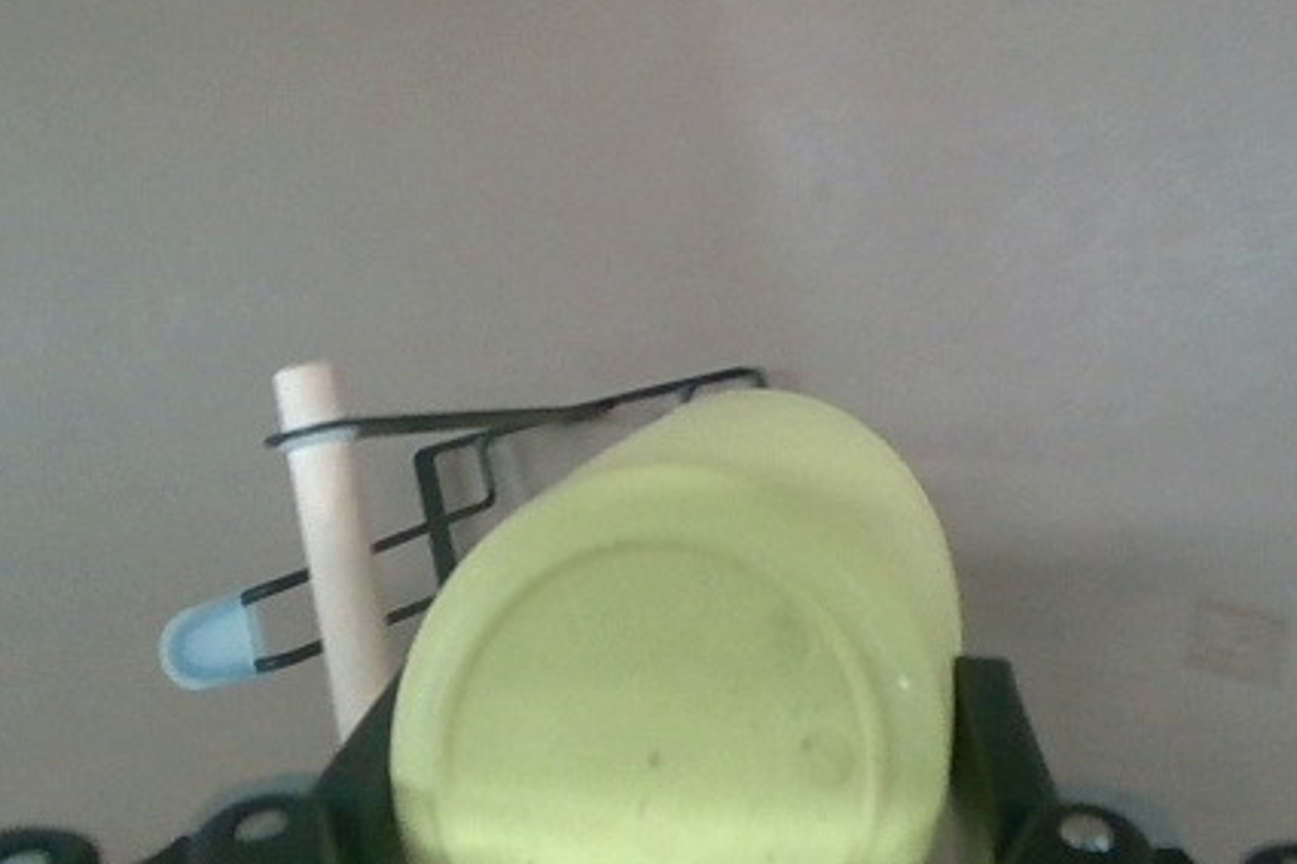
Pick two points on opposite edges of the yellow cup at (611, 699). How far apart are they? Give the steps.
True size ≈ 5.9 cm
Opposite edges: (401, 699), (950, 699)
Size in pixels = 950 − 401 = 549 px
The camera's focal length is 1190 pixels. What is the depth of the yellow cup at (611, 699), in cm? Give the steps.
Depth = focal length × true size / size in pixels = 1190 × 5.9 / 549 = 12.8 cm
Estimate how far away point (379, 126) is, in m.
0.449
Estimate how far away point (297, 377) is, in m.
0.250
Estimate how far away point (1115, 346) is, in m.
0.390
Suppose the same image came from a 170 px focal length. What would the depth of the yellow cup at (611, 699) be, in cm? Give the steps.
Depth = focal length × true size / size in pixels = 170 × 5.9 / 549 = 1.8 cm
